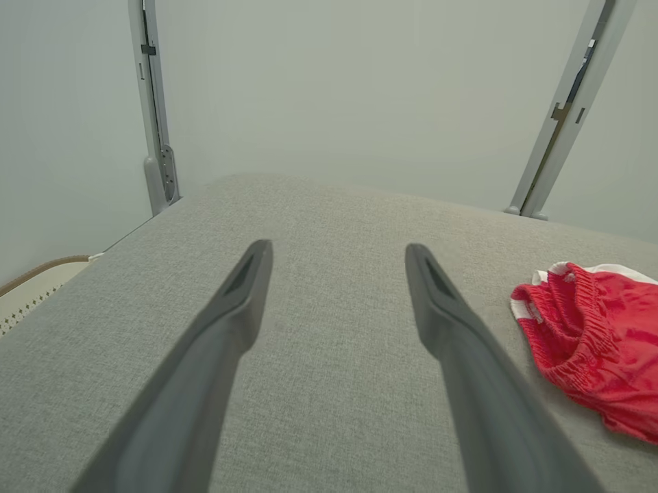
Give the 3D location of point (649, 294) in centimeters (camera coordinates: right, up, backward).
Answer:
(29.4, -4.4, -29.9)

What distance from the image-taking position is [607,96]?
69.4 centimetres

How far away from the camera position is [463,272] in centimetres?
34.7

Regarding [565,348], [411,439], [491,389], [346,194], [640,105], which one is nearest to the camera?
[491,389]

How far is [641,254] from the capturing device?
43.5 cm

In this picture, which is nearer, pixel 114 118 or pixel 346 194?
pixel 346 194

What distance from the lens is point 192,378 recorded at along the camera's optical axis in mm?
64

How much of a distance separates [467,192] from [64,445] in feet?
2.920

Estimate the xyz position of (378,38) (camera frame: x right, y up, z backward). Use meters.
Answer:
(0.109, 0.466, -0.725)

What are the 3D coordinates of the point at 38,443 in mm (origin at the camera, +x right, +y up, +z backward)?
(-172, -117, -191)

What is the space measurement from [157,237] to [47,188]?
398mm

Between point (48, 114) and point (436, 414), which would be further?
point (48, 114)

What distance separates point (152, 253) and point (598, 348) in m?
0.389

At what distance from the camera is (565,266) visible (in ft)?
0.948

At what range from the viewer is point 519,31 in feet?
2.200

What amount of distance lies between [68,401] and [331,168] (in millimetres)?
780

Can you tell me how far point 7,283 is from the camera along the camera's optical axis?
0.554 metres

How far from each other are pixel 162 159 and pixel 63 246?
15.77 inches

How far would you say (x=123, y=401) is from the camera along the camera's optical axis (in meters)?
0.215

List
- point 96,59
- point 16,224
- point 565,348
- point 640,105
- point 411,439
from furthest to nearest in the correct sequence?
point 640,105 → point 96,59 → point 16,224 → point 565,348 → point 411,439

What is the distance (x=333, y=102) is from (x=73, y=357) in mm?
749

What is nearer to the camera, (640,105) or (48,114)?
(48,114)

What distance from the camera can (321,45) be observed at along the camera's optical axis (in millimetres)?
752
